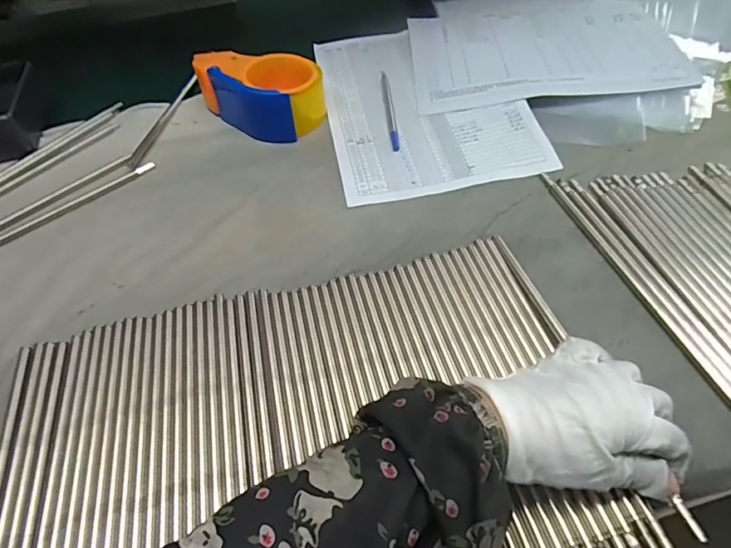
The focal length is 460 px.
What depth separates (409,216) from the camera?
42.1 cm

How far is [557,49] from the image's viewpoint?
53.9cm

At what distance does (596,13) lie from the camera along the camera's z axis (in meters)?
0.596

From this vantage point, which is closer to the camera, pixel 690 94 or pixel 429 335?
pixel 429 335

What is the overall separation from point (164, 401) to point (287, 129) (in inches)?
11.95

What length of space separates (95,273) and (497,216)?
358mm

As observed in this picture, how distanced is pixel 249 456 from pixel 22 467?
0.495 ft

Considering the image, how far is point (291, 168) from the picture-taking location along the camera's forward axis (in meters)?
0.471

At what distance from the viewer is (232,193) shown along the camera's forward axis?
449 mm

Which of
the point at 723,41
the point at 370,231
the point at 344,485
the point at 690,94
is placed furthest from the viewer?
the point at 723,41

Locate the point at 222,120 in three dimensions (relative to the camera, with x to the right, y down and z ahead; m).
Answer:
(-0.165, -0.177, 0.533)

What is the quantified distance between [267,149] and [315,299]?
0.214m

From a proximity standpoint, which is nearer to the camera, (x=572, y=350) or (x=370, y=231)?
(x=572, y=350)

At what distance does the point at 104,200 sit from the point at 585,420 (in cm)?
47.3

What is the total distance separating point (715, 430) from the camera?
0.288 metres

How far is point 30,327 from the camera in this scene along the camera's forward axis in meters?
0.371

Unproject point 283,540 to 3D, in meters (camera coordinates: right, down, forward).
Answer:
(-0.034, 0.111, 0.192)

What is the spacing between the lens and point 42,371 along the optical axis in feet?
1.142

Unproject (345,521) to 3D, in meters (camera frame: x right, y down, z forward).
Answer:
(-0.009, 0.108, 0.202)

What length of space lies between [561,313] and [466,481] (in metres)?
0.175

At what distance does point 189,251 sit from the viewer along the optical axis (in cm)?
41.2

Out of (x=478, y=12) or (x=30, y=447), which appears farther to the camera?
(x=478, y=12)

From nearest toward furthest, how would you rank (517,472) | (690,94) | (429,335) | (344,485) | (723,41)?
(344,485) → (517,472) → (429,335) → (690,94) → (723,41)
